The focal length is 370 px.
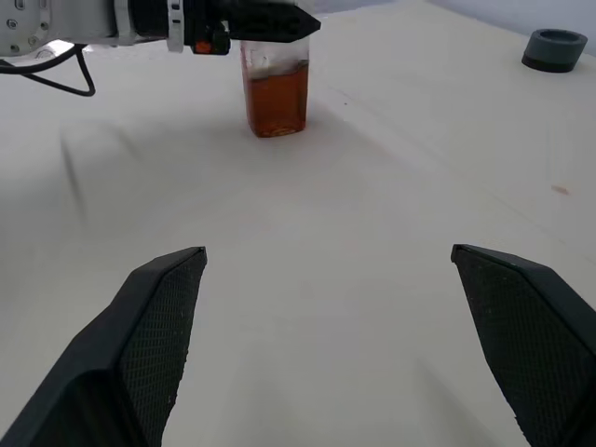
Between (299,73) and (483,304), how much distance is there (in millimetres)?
280

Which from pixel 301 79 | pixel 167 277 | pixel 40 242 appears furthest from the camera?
pixel 301 79

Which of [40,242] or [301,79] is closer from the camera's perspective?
[40,242]

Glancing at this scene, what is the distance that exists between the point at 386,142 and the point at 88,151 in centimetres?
27.9

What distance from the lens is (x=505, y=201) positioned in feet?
0.91

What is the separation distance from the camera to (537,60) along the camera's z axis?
46.8cm

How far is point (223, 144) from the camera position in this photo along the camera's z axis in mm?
347

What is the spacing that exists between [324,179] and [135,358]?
0.839ft

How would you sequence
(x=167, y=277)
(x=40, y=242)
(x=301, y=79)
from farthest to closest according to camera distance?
(x=301, y=79) → (x=40, y=242) → (x=167, y=277)

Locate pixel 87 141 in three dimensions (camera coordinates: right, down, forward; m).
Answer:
(-0.197, -0.081, 0.353)

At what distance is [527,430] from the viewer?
70mm

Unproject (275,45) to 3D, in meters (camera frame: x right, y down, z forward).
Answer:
(-0.013, -0.145, 0.294)

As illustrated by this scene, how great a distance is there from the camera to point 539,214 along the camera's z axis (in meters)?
0.27

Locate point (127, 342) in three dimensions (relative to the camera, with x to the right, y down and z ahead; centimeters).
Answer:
(-2.7, 1.9, 6.0)

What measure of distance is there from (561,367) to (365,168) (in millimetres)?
264

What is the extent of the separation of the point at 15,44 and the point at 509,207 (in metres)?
0.36

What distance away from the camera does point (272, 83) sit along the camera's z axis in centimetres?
31.8

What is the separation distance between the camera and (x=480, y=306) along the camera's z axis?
3.50 inches

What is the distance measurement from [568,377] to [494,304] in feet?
0.07

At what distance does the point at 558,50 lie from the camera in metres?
0.45

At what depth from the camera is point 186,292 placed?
86mm

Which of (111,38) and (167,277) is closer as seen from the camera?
(167,277)
